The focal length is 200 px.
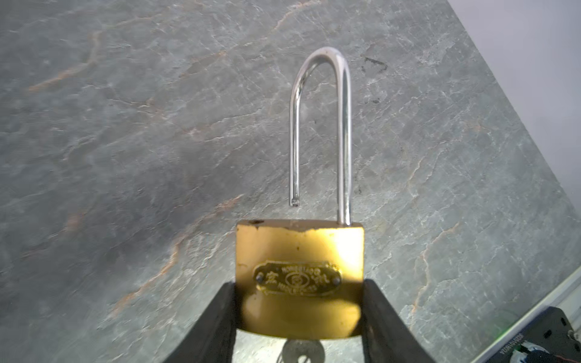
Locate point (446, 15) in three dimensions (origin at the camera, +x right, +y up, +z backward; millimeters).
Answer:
(302, 302, -403)

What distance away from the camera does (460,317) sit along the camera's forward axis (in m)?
0.274

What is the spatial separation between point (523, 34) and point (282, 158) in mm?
477

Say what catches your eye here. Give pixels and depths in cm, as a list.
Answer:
- brass padlock (300, 251): 8.6 cm

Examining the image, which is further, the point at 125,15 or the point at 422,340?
the point at 125,15

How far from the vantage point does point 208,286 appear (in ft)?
0.770

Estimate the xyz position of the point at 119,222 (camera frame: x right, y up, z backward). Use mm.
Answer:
(-201, -47, -235)

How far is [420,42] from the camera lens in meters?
0.375

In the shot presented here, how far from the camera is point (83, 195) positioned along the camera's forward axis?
235 millimetres

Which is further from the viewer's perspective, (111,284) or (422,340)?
(422,340)

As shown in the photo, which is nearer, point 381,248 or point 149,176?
point 149,176

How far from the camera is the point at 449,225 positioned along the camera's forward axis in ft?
0.989

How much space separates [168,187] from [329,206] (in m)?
0.207

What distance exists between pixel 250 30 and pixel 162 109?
0.176 m

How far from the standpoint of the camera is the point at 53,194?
0.231 metres

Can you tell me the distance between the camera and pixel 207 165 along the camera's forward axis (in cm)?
26.5

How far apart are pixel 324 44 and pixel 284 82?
0.331 ft

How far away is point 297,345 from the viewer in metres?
0.086
